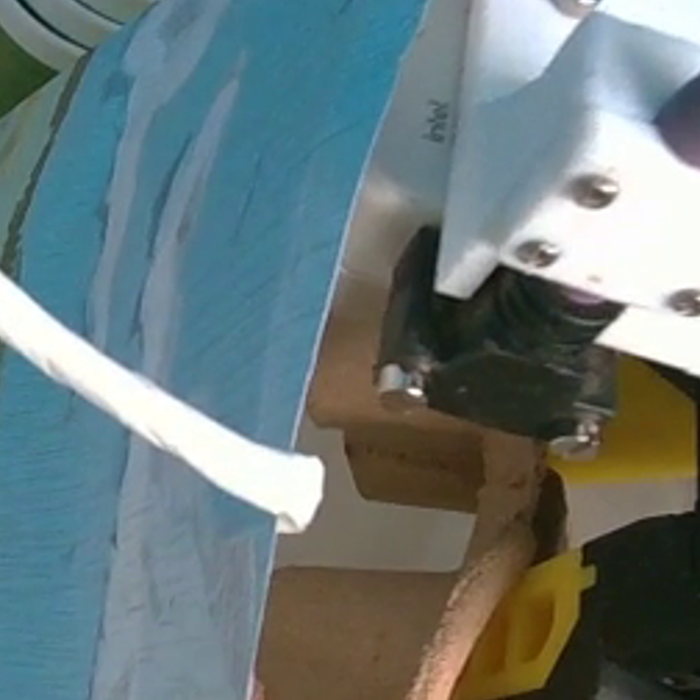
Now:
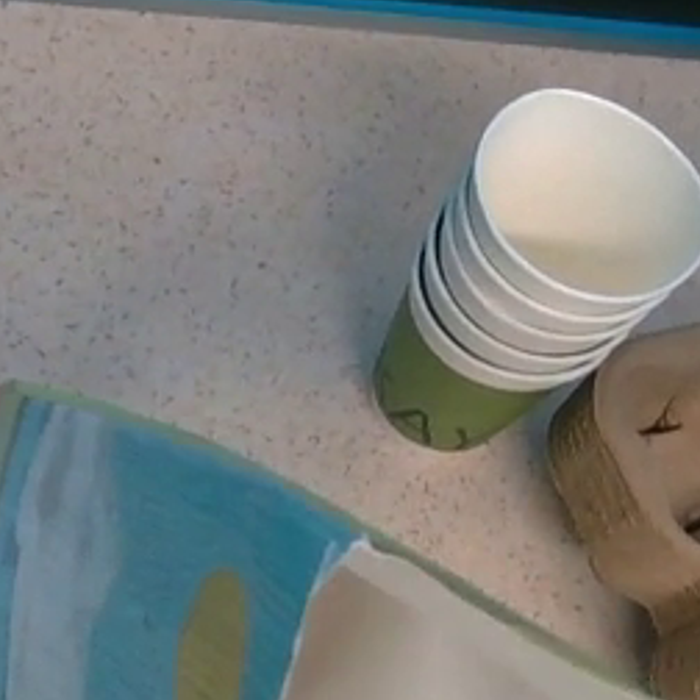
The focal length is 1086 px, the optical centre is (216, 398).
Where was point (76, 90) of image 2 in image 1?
out of view
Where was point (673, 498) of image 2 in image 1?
hidden
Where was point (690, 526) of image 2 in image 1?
hidden
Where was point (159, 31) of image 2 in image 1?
out of view
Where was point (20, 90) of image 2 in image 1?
out of view
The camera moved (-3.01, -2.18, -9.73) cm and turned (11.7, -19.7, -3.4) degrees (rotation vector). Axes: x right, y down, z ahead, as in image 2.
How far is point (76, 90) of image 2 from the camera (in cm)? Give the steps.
In image 1: out of view, so can't triangulate
Depth ≈ 58.1 cm
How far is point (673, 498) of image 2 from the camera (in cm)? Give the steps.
In image 1: hidden, so can't triangulate
Depth ≈ 46.5 cm
